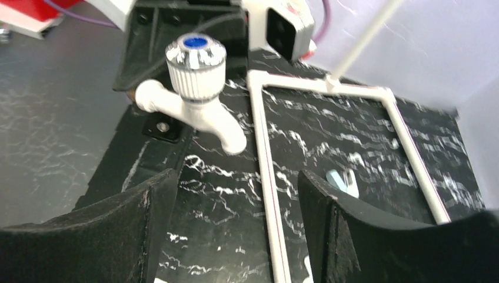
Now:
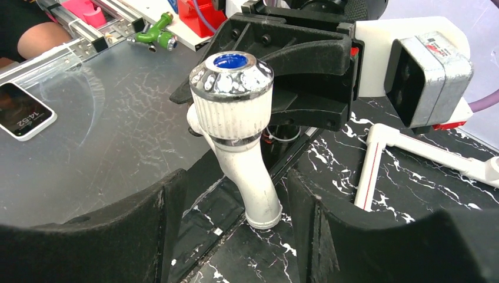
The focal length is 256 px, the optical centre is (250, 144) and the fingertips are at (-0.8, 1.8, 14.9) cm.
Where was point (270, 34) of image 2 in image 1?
[180, 15]
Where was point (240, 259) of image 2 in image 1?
[187, 215]
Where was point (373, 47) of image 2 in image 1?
[254, 13]
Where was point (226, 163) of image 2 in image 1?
[198, 118]
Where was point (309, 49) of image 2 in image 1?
[220, 23]
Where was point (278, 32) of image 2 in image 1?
[187, 13]
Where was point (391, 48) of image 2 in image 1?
[267, 13]
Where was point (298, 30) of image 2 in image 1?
[204, 10]
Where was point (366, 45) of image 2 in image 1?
[250, 13]
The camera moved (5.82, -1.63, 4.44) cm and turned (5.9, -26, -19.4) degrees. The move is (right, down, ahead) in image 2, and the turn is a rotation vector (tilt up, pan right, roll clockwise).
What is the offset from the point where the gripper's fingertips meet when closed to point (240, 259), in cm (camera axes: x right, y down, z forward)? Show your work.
In image 1: (187, 215)
Lens distortion: small
Without the rotation = (187, 215) rotated by (-5.9, 26, 19.4) degrees = (278, 236)
Shift in x = 278 - 240 = 38 px
Pixels from centre = 278 - 250 = 28 px
Depth = (focal length * move right - pixels from centre * move ahead) / shift = (256 * 5.82 - 28 * 4.44) / 38 = (1489.92 - 124.32) / 38 = 1365.6 / 38 = 35.9 cm
Right of the camera = (x - centre x) * depth / focal length = (240 - 250) * 35.9 / 256 = -1.4 cm
Down from the camera = (y - centre y) * depth / focal length = (259 - 144) * 35.9 / 256 = 16.1 cm
Offset = (right, down, depth) - fingertips = (-1.4, 16.1, 35.9) - (-0.8, 1.8, 14.9) = (-0.6, 14.3, 21.0) cm
Would the fingertips close on that exact spot? no
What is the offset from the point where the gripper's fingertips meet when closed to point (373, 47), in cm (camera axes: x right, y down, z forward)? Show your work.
In image 1: (254, 13)
Lens distortion: small
Without the rotation = (254, 13) rotated by (-5.9, 26, 19.4) degrees = (421, 58)
Shift in x = 421 - 373 = 48 px
Pixels from centre = 421 - 250 = 171 px
Depth = (focal length * move right - pixels from centre * move ahead) / shift = (256 * 5.82 - 171 * 4.44) / 48 = (1489.92 - 759.24) / 48 = 730.68 / 48 = 15.2 cm
Right of the camera = (x - centre x) * depth / focal length = (373 - 250) * 15.2 / 256 = 7.3 cm
Down from the camera = (y - centre y) * depth / focal length = (47 - 144) * 15.2 / 256 = -5.8 cm
Offset = (right, down, depth) - fingertips = (7.3, -5.8, 15.2) - (-0.8, 1.8, 14.9) = (8.1, -7.6, 0.3) cm
Would the fingertips close on that exact spot? no
